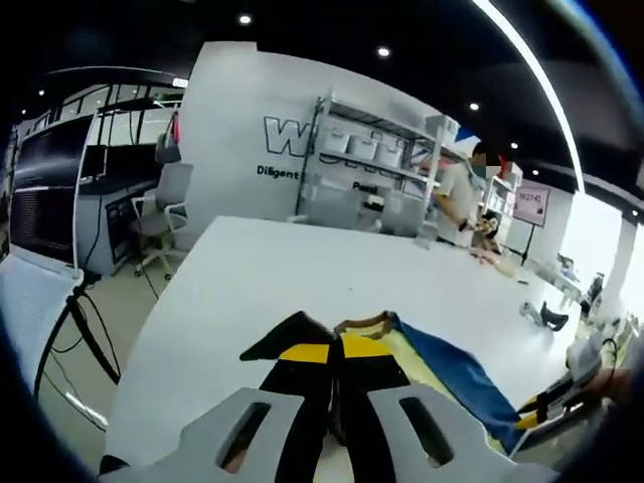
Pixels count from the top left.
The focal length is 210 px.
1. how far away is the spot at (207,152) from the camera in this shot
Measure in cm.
211.7
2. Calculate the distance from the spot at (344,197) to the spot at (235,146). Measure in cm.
146.6
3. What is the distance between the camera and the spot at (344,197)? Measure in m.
2.102
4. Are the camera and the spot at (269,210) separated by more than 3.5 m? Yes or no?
no
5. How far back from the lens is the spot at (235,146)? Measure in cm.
223.3
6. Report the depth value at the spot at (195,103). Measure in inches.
70.9
